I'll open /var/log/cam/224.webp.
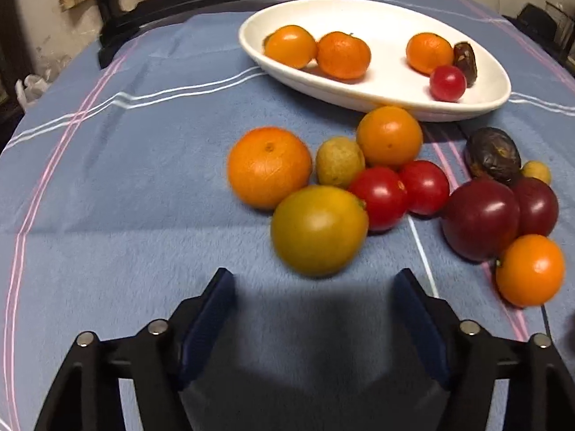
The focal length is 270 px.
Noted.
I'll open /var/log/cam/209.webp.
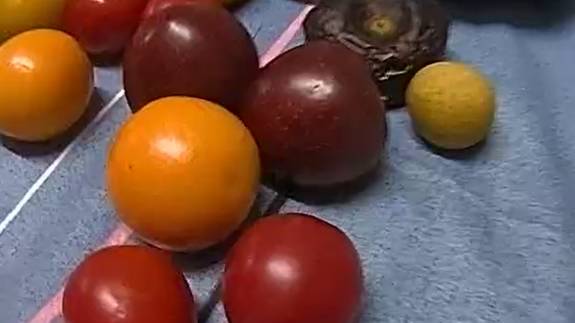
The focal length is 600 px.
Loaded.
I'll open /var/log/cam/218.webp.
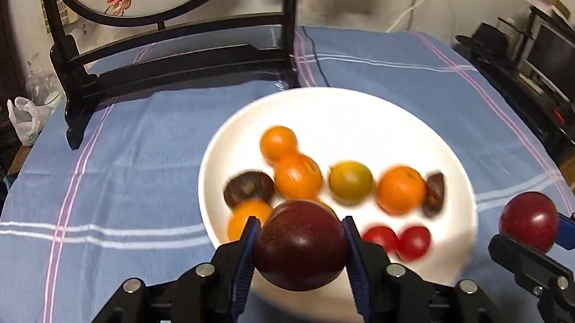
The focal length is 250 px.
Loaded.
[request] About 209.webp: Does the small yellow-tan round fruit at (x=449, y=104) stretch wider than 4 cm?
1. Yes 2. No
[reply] 2
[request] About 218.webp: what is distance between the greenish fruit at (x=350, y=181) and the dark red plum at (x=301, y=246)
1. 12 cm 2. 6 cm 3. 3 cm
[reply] 1
